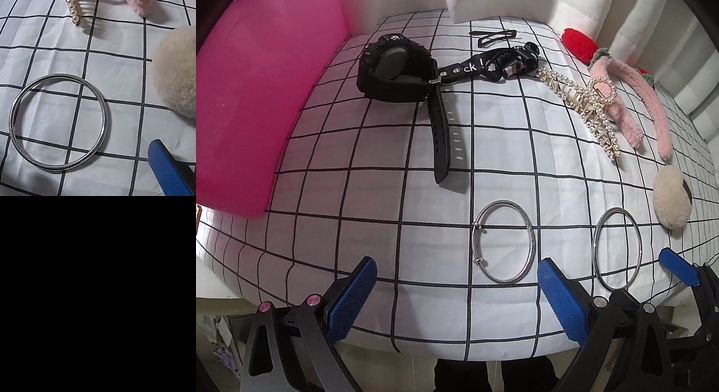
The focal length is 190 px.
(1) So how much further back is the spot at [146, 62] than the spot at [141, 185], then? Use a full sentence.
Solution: Relative to the camera, the spot at [146, 62] is deeper than the spot at [141, 185] by 3.2 cm.
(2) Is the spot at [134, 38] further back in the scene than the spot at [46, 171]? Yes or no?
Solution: Yes.
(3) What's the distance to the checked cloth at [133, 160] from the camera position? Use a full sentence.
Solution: Relative to the camera, the checked cloth at [133, 160] sits at a depth of 12.2 cm.
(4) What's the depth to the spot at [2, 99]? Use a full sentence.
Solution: The spot at [2, 99] sits 14.0 cm from the camera.
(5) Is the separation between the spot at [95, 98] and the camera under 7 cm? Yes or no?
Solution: No.
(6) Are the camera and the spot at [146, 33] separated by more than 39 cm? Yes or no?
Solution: No.
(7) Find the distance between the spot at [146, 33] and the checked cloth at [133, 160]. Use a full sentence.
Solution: A string stretched from the spot at [146, 33] to the checked cloth at [133, 160] would measure 10.8 cm.
